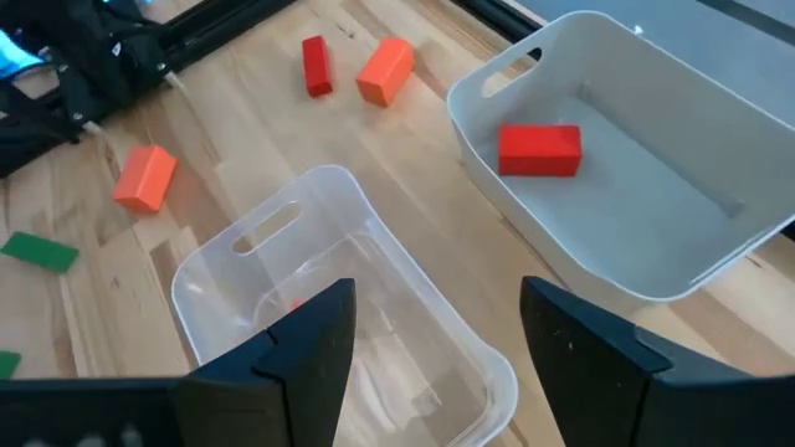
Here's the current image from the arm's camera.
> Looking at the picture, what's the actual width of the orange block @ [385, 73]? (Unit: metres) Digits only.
0.038
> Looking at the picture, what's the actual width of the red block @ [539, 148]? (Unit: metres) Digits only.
0.038
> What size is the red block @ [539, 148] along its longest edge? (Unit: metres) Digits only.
0.059
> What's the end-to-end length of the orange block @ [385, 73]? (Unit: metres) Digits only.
0.069
